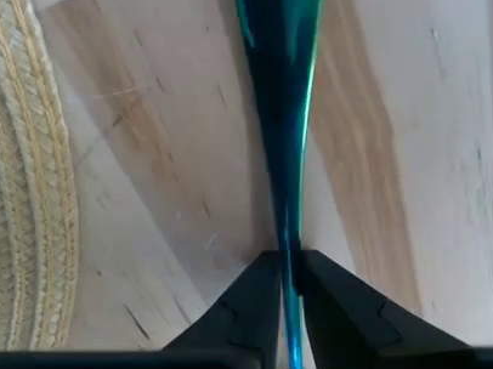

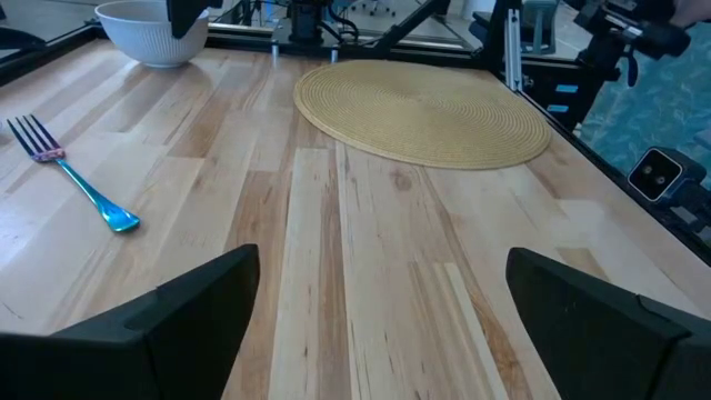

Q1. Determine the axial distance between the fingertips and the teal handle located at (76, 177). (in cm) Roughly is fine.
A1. 21

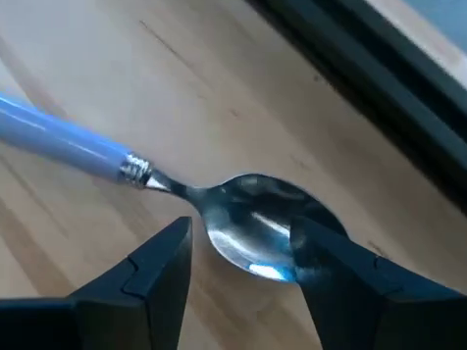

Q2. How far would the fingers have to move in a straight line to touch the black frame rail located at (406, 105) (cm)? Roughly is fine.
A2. 7

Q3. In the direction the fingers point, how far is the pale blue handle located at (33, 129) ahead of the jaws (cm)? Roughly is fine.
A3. 2

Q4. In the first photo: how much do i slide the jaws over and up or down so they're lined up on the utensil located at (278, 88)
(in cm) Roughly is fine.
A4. 1 to the left / 5 up

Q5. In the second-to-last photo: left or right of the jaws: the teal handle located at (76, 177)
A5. left

